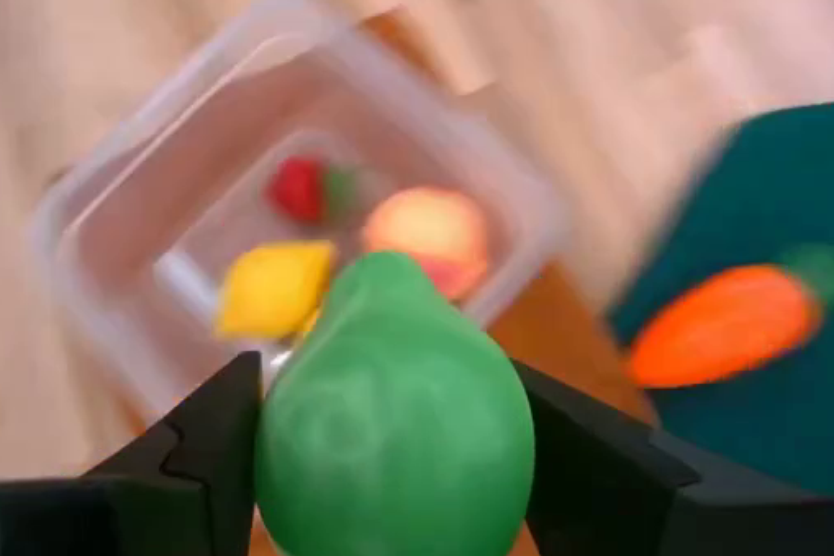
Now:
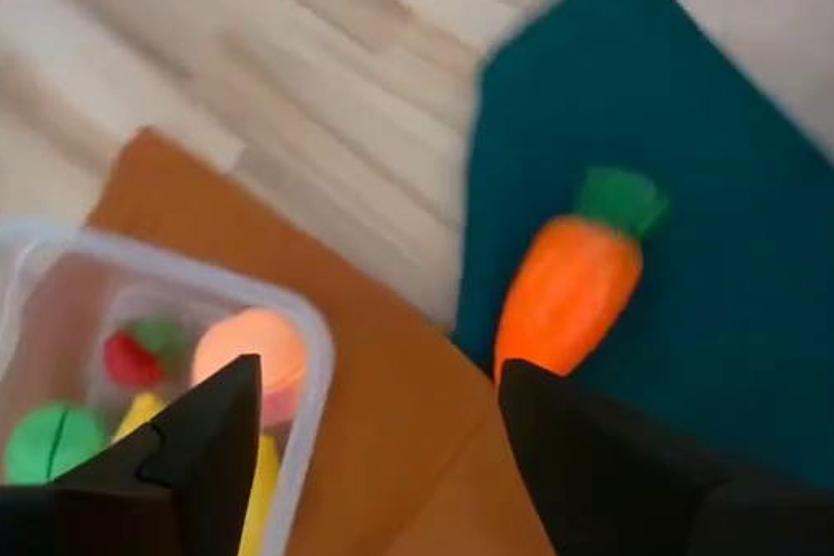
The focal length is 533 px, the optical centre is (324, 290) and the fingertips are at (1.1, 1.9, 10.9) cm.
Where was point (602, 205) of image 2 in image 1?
[802, 267]
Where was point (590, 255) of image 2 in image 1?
[775, 302]
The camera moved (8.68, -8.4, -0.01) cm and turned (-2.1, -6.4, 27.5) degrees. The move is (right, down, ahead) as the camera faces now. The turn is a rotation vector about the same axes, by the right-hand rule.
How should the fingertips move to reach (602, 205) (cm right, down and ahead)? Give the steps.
Same point in image 1: (802, 267)
Lens distortion: small
Without the rotation = (802, 267) rotated by (2.1, 6.4, -27.5) degrees = (845, -16)
Shift in x = 845 - 602 = 243 px
Pixels from centre = 845 - 324 = 521 px
Depth = (focal length * move right - pixels from centre * move ahead) / shift = (533 * 8.68 - 521 * (-0.01)) / 243 = (4626.44 - (-5.21)) / 243 = 4631.65 / 243 = 19.1 cm
Right of the camera = (x - centre x) * depth / focal length = (602 - 324) * 19.1 / 533 = 10.0 cm
Down from the camera = (y - centre y) * depth / focal length = (205 - 290) * 19.1 / 533 = -3.0 cm
Offset = (right, down, depth) - fingertips = (10.0, -3.0, 19.1) - (1.1, 1.9, 10.9) = (8.9, -4.9, 8.2) cm
Is that point where the fingertips would close? no
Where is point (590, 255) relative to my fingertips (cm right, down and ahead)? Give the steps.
Same point in image 1: (775, 302)
Lens distortion: small
Without the rotation = (775, 302) rotated by (2.1, 6.4, -27.5) degrees = (833, 34)
Shift in x = 833 - 590 = 243 px
Pixels from centre = 833 - 324 = 509 px
Depth = (focal length * move right - pixels from centre * move ahead) / shift = (533 * 8.68 - 509 * (-0.01)) / 243 = (4626.44 - (-5.09)) / 243 = 4631.53 / 243 = 19.1 cm
Right of the camera = (x - centre x) * depth / focal length = (590 - 324) * 19.1 / 533 = 9.5 cm
Down from the camera = (y - centre y) * depth / focal length = (255 - 290) * 19.1 / 533 = -1.3 cm
Offset = (right, down, depth) - fingertips = (9.5, -1.3, 19.1) - (1.1, 1.9, 10.9) = (8.4, -3.2, 8.2) cm
Is that point where the fingertips would close? no
